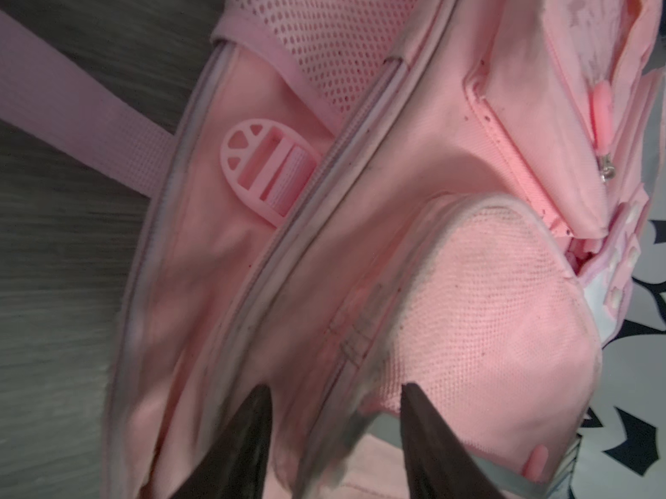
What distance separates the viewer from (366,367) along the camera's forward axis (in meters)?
0.091

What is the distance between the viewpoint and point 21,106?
0.090 metres

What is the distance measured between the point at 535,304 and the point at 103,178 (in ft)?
0.659

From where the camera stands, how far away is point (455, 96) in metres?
0.099

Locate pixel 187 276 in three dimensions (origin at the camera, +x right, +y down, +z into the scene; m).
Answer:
(-0.055, 0.009, 0.108)

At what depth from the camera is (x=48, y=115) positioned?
94mm

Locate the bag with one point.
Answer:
[400, 195]

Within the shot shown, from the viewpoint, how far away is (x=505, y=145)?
11.7cm

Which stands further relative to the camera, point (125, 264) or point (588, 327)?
point (588, 327)

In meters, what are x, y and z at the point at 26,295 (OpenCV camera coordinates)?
(-0.110, 0.015, 0.102)

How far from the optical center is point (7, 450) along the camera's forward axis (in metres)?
0.108

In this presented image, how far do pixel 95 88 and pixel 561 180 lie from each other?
0.651ft

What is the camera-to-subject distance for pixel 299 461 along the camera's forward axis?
88 millimetres

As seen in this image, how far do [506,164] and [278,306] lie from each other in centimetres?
11.0

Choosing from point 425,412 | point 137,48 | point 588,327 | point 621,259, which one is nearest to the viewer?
point 425,412

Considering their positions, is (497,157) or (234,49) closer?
(234,49)

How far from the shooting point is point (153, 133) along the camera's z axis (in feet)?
0.363

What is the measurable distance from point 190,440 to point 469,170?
0.454 ft
